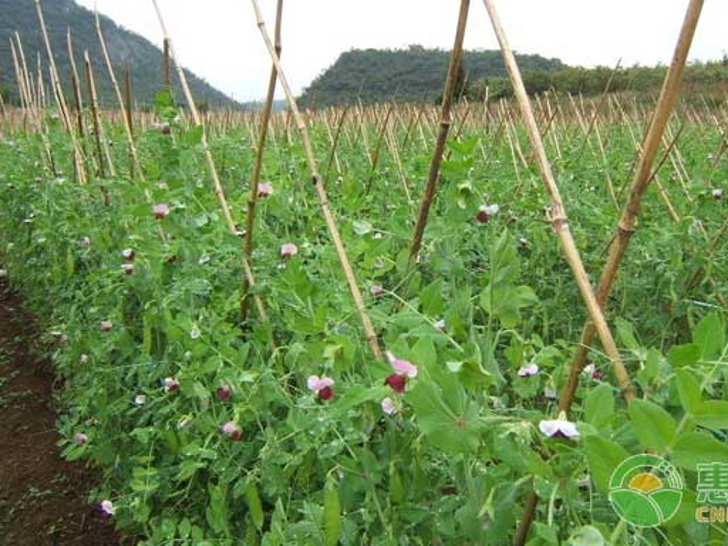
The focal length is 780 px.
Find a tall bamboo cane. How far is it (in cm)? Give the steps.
Pixel: (212, 164)
Opposite edges: (155, 2), (272, 343)
Apparent size = sqrt((272 - 155)**2 + (343 - 2)**2) = 361 px
True size ~ 139.4 cm
Distance from the camera = focal length * true size / apparent size = 780 * 139.4 / 361 = 301.2 cm
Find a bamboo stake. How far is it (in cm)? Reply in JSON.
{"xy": [259, 162], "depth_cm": 277.1}
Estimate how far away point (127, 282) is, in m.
3.295
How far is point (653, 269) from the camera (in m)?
3.805
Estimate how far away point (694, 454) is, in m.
1.425
